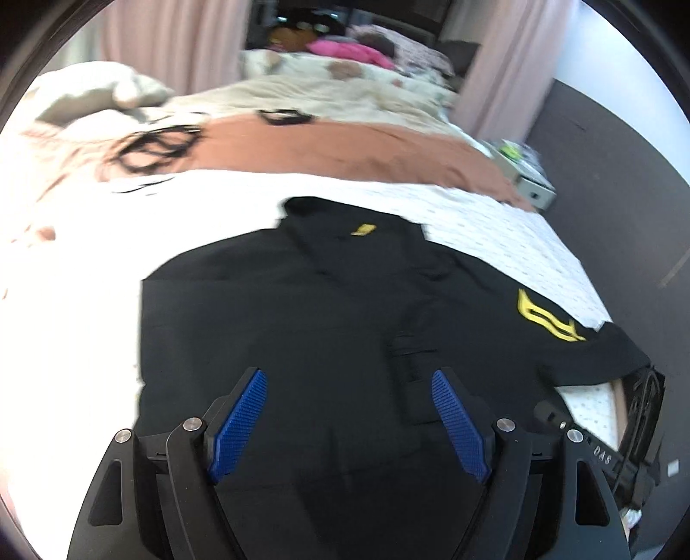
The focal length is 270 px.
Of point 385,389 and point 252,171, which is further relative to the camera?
point 252,171

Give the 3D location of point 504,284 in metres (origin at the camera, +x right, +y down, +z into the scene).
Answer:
(0.294, -0.027, 0.426)

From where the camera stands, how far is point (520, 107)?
3.416 feet

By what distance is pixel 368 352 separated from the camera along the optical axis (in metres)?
0.288

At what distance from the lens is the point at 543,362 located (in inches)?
13.01

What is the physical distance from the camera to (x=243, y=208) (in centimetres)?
39.2

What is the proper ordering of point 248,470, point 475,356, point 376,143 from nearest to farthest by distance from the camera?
1. point 248,470
2. point 475,356
3. point 376,143

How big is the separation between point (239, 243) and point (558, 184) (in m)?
1.828

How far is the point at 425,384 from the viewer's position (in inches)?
10.87

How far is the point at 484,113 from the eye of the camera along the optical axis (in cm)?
110.1

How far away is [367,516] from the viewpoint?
0.181m

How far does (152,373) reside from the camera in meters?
0.213

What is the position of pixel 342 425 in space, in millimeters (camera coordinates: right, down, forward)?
(-3, 122, 234)

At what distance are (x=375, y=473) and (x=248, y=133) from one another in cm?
59.6

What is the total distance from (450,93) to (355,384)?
1.684 meters

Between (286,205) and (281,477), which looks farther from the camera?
(286,205)

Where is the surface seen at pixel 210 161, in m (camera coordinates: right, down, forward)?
(-0.249, -0.254, 0.394)

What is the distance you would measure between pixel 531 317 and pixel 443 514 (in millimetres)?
363

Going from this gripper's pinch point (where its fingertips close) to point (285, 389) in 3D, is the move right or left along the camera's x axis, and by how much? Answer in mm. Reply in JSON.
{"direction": "left", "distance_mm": 59}

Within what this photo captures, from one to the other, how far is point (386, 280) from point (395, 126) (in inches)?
19.29

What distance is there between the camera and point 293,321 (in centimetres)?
29.0

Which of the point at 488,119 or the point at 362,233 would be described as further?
the point at 488,119

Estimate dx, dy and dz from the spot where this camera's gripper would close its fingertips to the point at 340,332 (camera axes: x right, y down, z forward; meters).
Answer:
(-0.005, 0.002, 0.165)

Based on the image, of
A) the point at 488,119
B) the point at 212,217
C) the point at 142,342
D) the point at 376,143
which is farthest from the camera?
the point at 488,119

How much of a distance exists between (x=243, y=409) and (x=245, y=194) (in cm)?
40.6

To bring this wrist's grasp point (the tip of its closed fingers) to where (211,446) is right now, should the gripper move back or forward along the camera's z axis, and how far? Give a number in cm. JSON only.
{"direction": "back", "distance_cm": 6.7}

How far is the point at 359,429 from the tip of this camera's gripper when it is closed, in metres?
0.140
